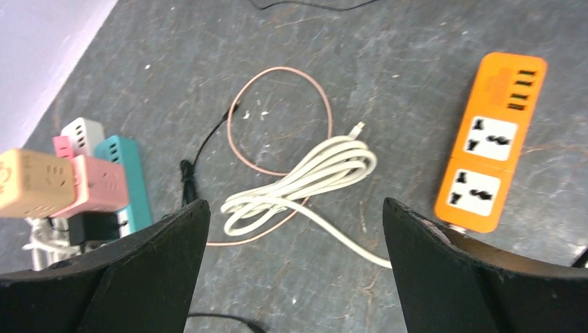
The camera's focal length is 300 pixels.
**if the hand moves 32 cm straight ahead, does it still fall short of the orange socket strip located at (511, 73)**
no

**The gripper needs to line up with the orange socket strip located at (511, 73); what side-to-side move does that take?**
right: 18.9 cm

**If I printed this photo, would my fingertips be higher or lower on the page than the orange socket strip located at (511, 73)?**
lower

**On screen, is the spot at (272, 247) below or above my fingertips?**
below

